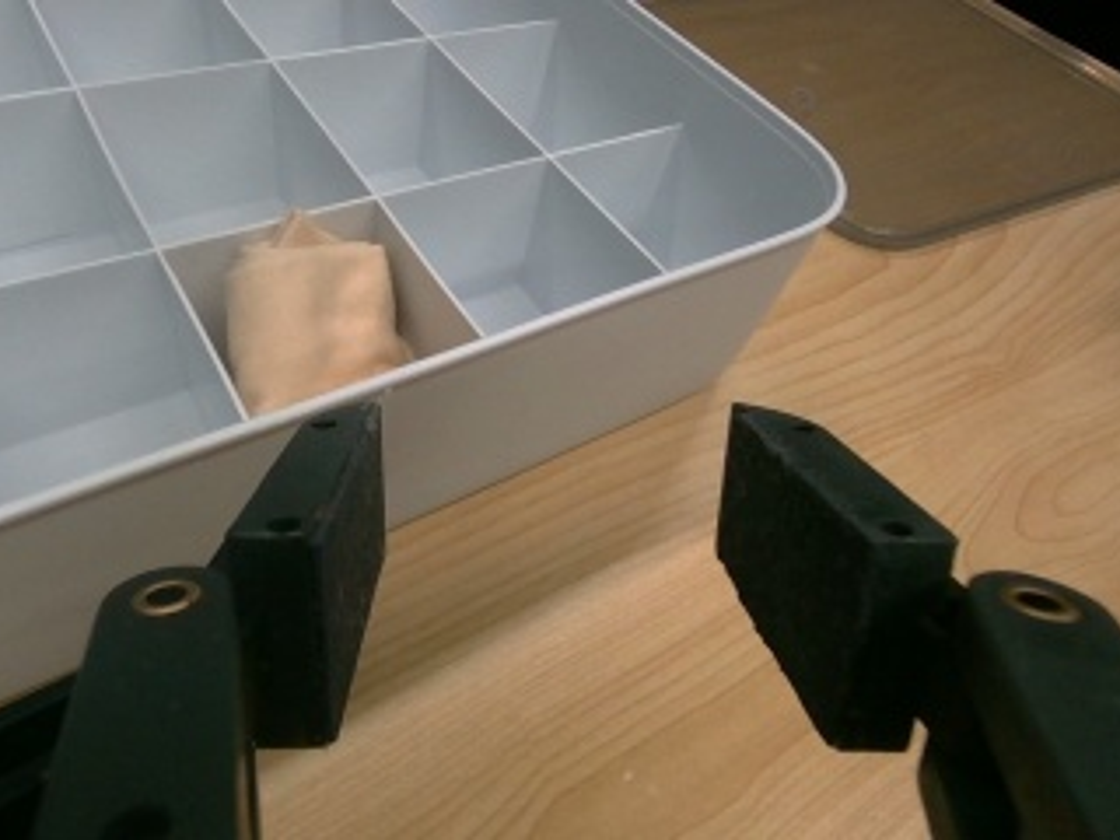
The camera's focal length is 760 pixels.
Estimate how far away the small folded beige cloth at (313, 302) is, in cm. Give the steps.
Real size ≈ 4.7 cm
Edges: (227, 331), (390, 277)
Size in the image = √((390 - 227)² + (331 - 277)²) = 172 px
Distance = focal length × real size / size in the image = 760 × 4.7 / 172 = 20.8 cm
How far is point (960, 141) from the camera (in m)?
0.409
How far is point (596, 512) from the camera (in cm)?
23.2
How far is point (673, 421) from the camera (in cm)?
25.9
